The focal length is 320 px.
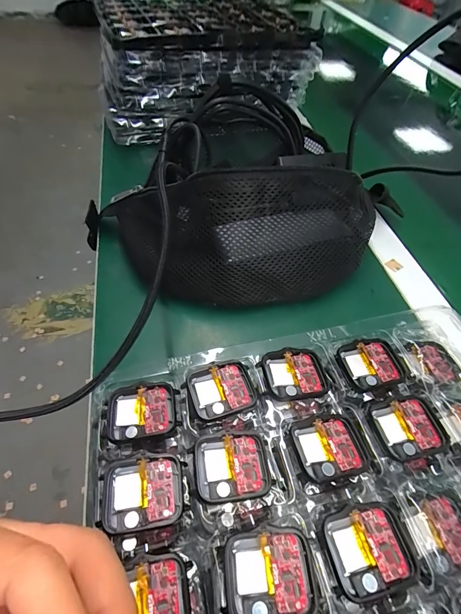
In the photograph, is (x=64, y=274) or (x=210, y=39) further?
(x=64, y=274)

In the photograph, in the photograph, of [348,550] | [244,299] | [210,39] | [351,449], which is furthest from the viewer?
[210,39]

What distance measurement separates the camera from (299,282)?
0.298 meters

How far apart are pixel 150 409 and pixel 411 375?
0.616ft

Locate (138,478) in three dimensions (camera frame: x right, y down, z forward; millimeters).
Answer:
(-54, 100, 189)

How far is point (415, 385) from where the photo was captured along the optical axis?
23.1cm

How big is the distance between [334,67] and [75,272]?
5.275 ft

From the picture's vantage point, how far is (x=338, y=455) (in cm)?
19.8

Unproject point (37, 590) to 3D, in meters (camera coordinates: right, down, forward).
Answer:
(-0.064, 0.094, 0.107)

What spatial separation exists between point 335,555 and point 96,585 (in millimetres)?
118

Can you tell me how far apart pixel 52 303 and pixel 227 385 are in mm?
1119

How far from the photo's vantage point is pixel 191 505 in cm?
18.3

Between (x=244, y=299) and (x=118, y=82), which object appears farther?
(x=118, y=82)

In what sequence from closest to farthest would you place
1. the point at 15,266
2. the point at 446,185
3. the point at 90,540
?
the point at 90,540 → the point at 446,185 → the point at 15,266

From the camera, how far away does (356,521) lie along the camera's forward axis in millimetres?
178

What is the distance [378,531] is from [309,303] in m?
0.185

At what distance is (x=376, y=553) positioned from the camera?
0.557 feet

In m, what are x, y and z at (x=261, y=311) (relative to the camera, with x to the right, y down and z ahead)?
(0.029, 0.004, 0.305)

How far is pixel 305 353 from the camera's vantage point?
0.240 metres

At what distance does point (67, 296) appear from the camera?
3.803 ft

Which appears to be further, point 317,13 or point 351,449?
point 317,13

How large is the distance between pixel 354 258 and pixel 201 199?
0.511 ft

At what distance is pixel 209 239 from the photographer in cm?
27.5
